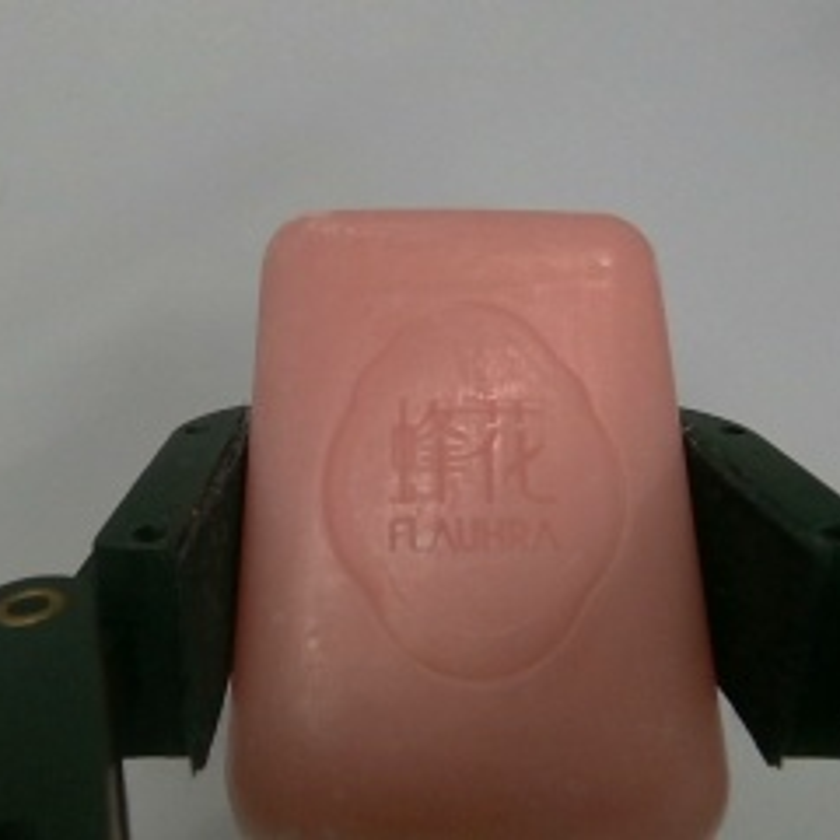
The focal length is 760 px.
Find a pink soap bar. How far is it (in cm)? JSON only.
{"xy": [474, 684], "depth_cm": 7.5}
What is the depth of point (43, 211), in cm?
18.7
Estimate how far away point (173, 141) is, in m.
0.20
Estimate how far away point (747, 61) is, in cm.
22.3
